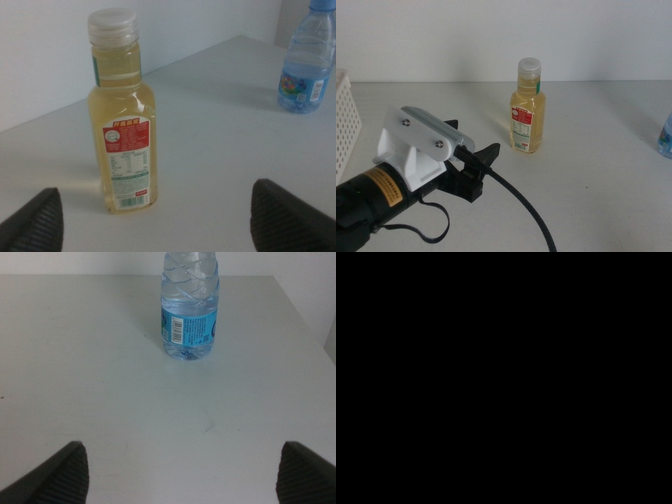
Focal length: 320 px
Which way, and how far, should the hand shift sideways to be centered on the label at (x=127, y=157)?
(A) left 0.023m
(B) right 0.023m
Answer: (A) left 0.023m
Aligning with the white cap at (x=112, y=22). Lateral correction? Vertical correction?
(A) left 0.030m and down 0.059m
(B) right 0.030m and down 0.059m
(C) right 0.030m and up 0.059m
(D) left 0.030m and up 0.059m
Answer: (D) left 0.030m and up 0.059m
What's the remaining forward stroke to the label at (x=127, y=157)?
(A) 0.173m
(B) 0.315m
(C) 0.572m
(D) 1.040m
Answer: (A) 0.173m
